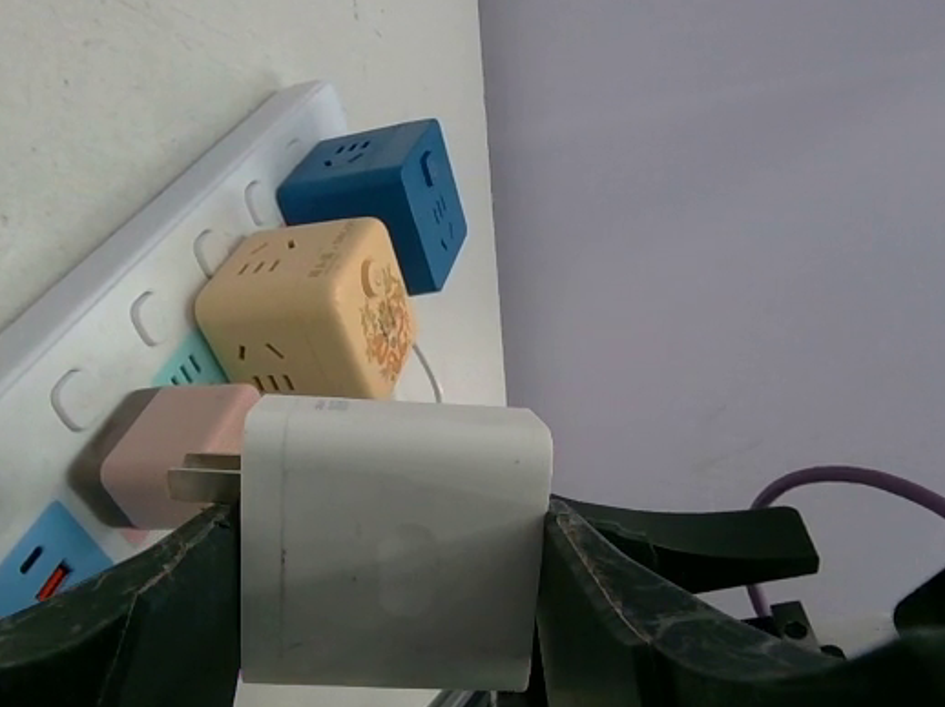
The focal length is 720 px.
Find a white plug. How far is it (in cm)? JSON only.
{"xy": [391, 516], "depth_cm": 13.1}
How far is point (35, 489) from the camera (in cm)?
19.3
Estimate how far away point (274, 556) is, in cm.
13.2
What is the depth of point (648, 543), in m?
0.212
